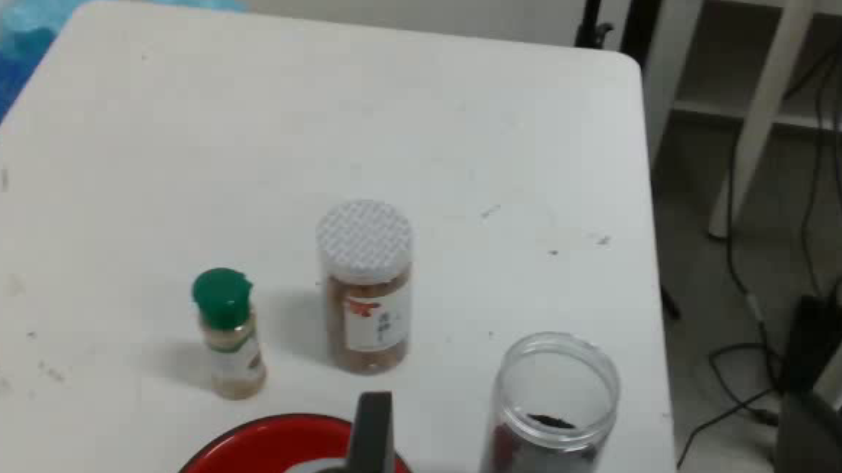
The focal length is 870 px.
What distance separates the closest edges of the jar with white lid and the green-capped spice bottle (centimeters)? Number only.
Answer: 5
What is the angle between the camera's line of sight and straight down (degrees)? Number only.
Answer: 45
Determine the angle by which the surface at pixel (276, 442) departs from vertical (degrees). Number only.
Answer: 27
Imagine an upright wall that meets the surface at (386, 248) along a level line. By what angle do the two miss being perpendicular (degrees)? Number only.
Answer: 2
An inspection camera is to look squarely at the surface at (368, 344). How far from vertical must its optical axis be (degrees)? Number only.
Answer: 89
